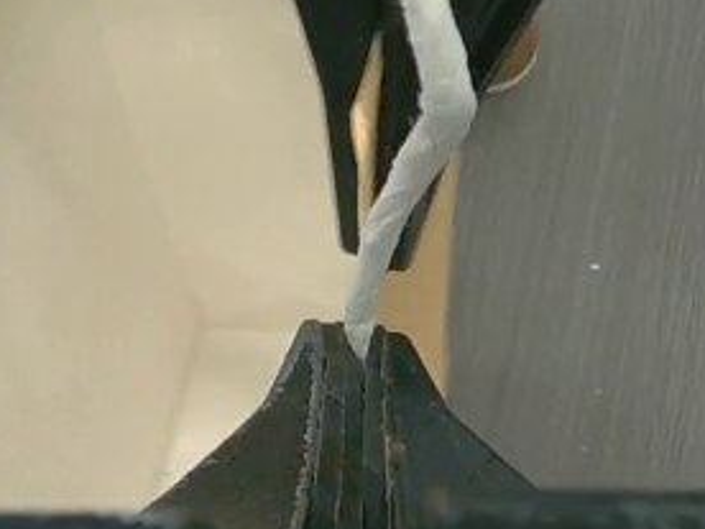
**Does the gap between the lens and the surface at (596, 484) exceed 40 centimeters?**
yes

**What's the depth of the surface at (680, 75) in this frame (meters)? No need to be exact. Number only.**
0.66

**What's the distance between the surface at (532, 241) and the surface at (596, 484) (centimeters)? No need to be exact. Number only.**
16

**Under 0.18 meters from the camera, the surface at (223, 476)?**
yes

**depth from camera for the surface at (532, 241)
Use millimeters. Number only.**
651

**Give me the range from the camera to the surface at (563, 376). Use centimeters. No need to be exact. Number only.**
61

